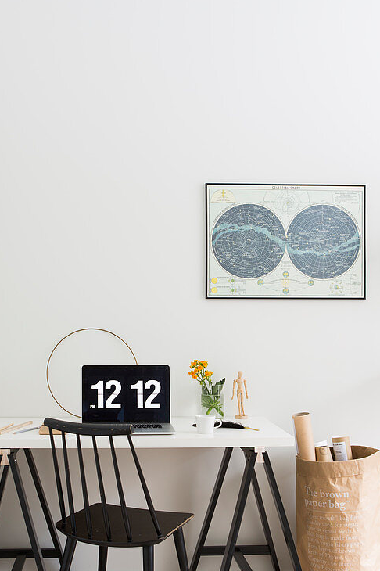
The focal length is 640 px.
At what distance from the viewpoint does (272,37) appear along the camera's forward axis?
2935 mm

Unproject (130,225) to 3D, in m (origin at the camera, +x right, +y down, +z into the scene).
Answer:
(-0.26, -0.27, 2.84)

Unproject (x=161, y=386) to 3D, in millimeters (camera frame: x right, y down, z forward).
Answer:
(-116, 411, 2580)

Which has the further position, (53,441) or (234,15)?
(234,15)

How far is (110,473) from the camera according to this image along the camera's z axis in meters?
2.81

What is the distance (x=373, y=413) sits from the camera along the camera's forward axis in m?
2.95

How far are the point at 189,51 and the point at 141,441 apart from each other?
1.73 m

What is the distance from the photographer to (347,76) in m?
2.97

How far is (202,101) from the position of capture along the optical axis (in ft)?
9.48

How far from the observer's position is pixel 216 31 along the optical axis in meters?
2.91

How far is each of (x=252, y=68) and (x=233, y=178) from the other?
0.51 metres

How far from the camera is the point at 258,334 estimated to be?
2894 mm

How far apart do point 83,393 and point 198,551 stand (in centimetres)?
86

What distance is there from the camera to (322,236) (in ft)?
9.55

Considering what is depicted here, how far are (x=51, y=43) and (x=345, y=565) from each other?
254cm

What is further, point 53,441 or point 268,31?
point 268,31

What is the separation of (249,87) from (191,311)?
3.45 feet

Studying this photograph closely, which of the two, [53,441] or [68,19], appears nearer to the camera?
[53,441]

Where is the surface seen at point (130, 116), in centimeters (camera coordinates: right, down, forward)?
(-27, -76, 285)

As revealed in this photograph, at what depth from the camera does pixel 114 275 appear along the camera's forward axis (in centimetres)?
282

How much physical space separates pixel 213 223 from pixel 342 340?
2.62ft
